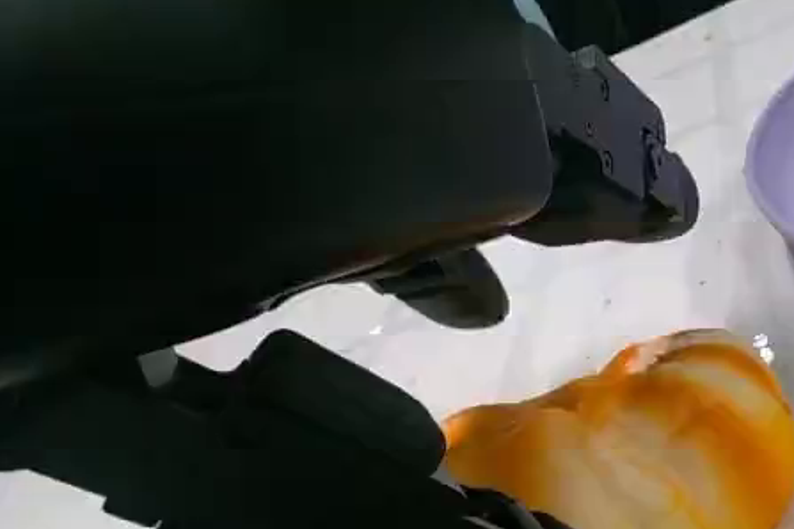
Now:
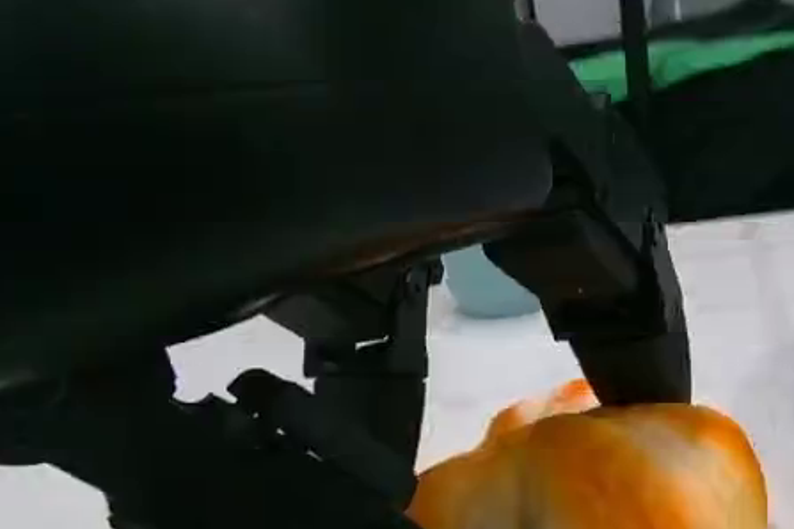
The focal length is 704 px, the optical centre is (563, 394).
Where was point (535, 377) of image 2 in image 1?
[526, 257]
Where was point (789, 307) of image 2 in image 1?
[745, 118]
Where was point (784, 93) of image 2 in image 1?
out of view
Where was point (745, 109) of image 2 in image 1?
out of view
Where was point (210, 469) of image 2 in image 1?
on the gripper
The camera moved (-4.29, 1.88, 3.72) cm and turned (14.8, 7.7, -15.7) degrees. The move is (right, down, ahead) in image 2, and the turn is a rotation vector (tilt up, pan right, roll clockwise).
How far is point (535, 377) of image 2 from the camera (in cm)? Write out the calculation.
In image 1: (526, 257)
Lens distortion: small
With the camera's turn undone = (526, 257) rotated by (-14.8, -7.7, 15.7) degrees = (446, 420)
Parallax in x = 446 - 535 = -89 px
Pixels from centre = 446 - 563 = -117 px
Depth = (focal length × move right - pixels from centre × move ahead) / parallax = (704 × (-4.29) - (-117) × 3.72) / (-89) = (-3020.16 - (-435.24)) / (-89) = -2584.92 / (-89) = 29.0 cm
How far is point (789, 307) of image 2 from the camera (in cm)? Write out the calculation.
In image 1: (745, 118)
Lens distortion: small
With the camera's turn undone = (745, 118) rotated by (-14.8, -7.7, 15.7) degrees = (679, 357)
Parallax in x = 679 - 789 = -110 px
Pixels from centre = 679 - 563 = 116 px
Depth = (focal length × move right - pixels from centre × move ahead) / parallax = (704 × (-4.29) - 116 × 3.72) / (-110) = (-3020.16 - 431.52) / (-110) = -3451.68 / (-110) = 31.4 cm
